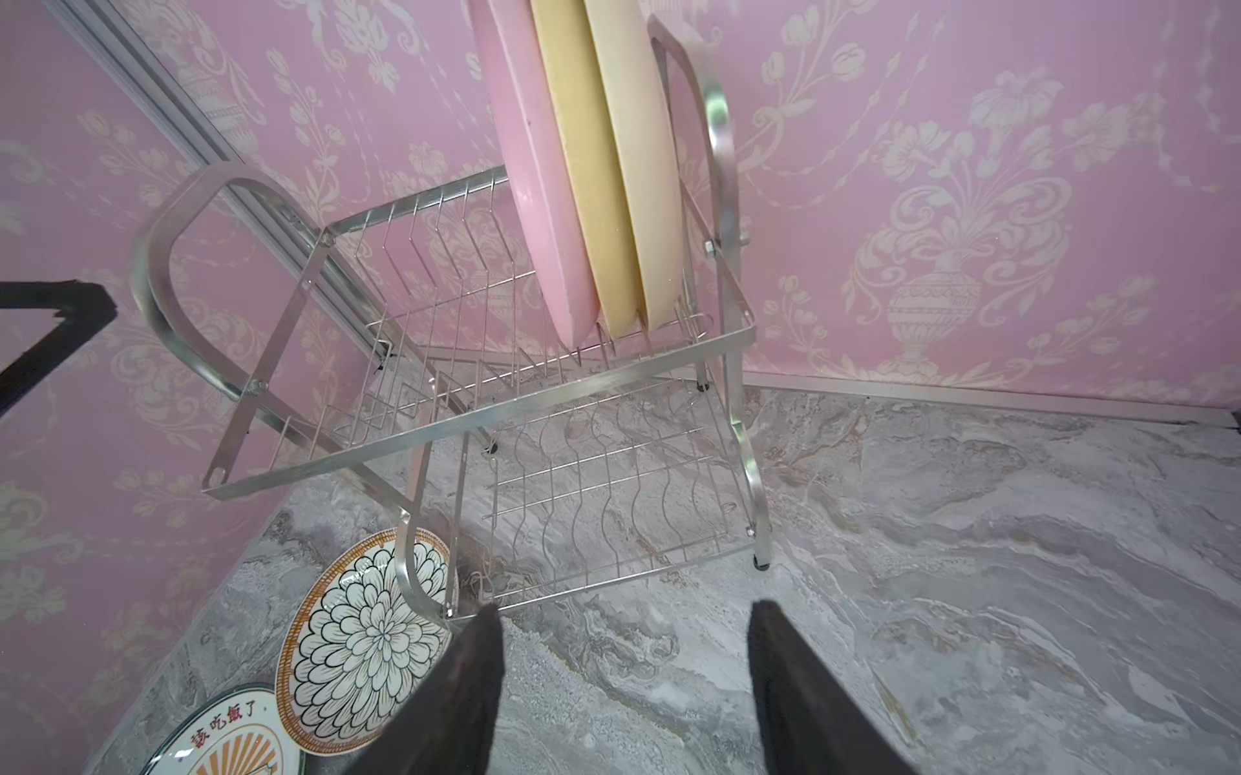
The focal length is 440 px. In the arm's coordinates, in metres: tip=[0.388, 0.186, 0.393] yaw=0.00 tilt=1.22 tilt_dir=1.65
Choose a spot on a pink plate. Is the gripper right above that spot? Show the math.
Pink plate: pixel (506, 36)
Spot straight below the gripper: (717, 759)
Gap right in the picture ~ -0.028 m
Gap up in the picture ~ 0.174 m
Picture right, in the arm's axes = (cos(yaw), sin(yaw)) = (cos(0.00), sin(0.00)) = (1.000, 0.000)
Picture up, in the arm's axes = (-sin(yaw), cos(yaw)) = (0.000, 1.000)
Move = gap right * picture right + gap up * picture up = -0.028 * (1.000, 0.000) + 0.174 * (0.000, 1.000) = (-0.028, 0.174) m
Target = tip + move = (0.388, 0.186) + (-0.028, 0.174) = (0.360, 0.360) m
Length of the move = sqrt((-0.028)**2 + 0.174**2) = 0.176 m
Lined up (within 0.02 m)? 0.176 >= 0.02, so no
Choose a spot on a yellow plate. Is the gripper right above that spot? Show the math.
Yellow plate: pixel (566, 46)
Spot straight below the gripper: (717, 759)
Gap right in the picture ~ -0.008 m
Gap up in the picture ~ 0.178 m
Picture right, in the arm's axes = (cos(yaw), sin(yaw)) = (cos(0.00), sin(0.00)) = (1.000, 0.000)
Picture up, in the arm's axes = (-sin(yaw), cos(yaw)) = (0.000, 1.000)
Move = gap right * picture right + gap up * picture up = -0.008 * (1.000, 0.000) + 0.178 * (0.000, 1.000) = (-0.008, 0.178) m
Target = tip + move = (0.388, 0.186) + (-0.008, 0.178) = (0.380, 0.364) m
Length of the move = sqrt((-0.008)**2 + 0.178**2) = 0.178 m
Lined up (within 0.02 m)? 0.178 >= 0.02, so no
